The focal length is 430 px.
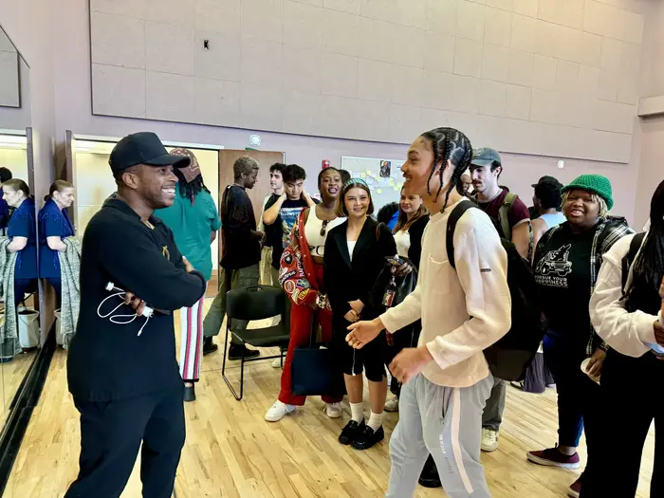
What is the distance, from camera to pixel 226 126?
601 cm

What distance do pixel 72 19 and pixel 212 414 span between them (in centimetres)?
499

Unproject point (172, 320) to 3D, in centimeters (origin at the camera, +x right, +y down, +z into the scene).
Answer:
(-58, 26, 157)

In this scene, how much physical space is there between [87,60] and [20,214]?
3.39m

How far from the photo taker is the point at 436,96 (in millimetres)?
7293

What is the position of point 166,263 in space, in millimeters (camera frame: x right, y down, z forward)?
(-514, 44, 1348)

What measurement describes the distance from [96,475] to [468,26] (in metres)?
8.11

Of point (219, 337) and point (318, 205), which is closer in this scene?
point (318, 205)

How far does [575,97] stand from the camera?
8445 mm

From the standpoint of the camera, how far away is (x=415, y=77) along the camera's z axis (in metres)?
7.09

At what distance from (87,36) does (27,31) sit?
2.18 meters

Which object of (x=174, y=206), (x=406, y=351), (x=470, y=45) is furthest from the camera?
(x=470, y=45)

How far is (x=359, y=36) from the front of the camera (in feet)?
21.8

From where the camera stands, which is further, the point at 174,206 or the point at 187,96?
the point at 187,96

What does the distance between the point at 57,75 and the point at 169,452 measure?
17.2 feet

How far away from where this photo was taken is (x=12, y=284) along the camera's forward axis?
2607mm

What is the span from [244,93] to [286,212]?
3.20m

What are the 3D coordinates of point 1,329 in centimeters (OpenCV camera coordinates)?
(-184, 45, 242)

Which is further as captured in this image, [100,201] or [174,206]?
[100,201]

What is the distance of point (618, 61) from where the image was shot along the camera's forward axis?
8.79m

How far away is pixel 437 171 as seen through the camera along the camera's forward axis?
4.50ft

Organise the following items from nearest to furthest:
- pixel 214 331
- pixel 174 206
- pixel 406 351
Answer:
pixel 406 351
pixel 174 206
pixel 214 331

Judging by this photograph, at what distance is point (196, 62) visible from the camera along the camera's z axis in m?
5.74
